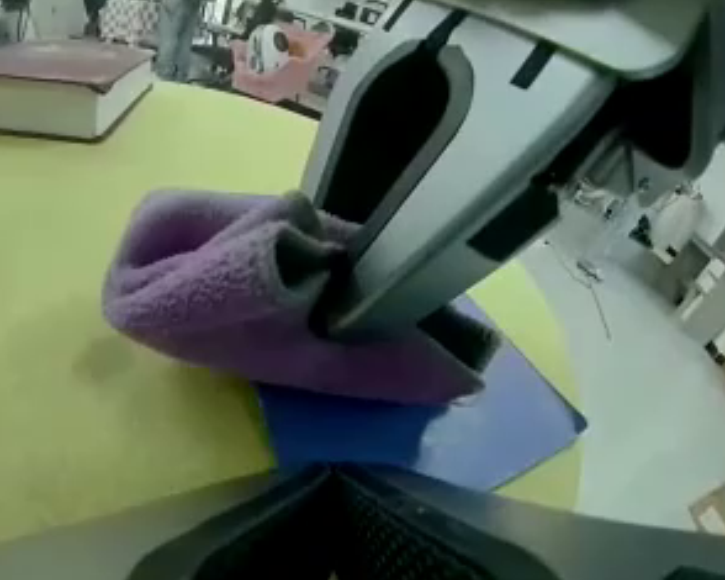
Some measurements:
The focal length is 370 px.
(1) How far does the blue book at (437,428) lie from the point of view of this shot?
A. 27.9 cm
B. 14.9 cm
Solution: B
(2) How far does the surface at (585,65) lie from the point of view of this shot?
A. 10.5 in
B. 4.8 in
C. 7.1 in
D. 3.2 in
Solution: D
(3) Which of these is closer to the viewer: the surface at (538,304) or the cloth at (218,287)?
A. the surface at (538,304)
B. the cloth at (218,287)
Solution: B
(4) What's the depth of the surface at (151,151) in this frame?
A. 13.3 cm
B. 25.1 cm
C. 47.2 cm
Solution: B
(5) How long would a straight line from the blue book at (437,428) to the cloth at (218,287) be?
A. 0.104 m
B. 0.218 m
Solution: A
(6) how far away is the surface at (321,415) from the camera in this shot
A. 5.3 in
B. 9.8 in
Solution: A
